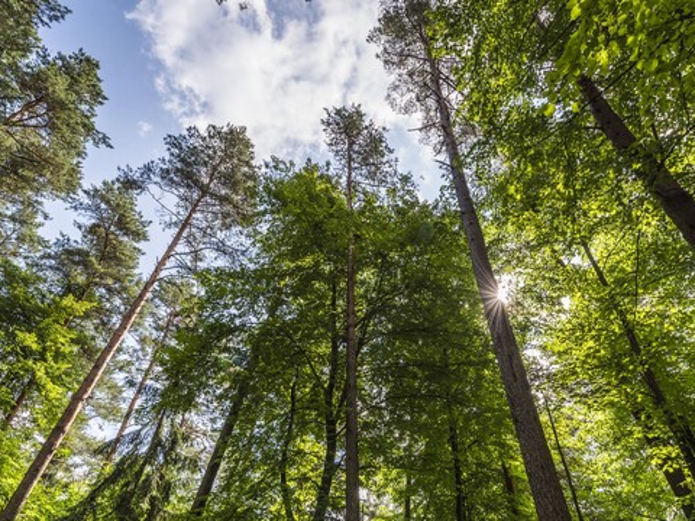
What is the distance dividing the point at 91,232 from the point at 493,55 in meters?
15.3

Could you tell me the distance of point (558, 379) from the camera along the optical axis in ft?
24.4

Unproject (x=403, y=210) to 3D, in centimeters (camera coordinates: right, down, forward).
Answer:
(133, -116, 900)

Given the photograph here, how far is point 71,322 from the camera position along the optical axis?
47.1ft

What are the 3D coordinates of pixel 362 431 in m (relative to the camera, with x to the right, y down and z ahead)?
(0.33, 3.40, 7.70)

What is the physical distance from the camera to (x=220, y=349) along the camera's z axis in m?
7.81

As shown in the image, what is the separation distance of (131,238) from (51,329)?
4.51 metres

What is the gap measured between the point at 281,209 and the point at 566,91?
19.9 feet

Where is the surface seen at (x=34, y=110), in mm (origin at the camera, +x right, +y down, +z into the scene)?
(-9444, -4541, 12242)

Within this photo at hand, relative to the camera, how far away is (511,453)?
838 centimetres

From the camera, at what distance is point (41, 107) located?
12265 millimetres

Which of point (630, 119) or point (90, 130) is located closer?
point (630, 119)

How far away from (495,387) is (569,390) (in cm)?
146

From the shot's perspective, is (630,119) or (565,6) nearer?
(565,6)

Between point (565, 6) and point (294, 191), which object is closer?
point (565, 6)

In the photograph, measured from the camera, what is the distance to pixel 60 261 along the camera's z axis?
14.5 m

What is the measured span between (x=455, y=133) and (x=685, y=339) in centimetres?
723

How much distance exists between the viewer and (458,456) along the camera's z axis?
27.1 ft

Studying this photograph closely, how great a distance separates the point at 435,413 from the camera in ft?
24.7

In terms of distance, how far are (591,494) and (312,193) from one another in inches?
448

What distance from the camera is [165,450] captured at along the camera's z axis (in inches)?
382

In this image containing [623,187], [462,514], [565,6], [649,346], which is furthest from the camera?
[462,514]

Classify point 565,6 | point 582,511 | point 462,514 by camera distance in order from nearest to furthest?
1. point 565,6
2. point 462,514
3. point 582,511
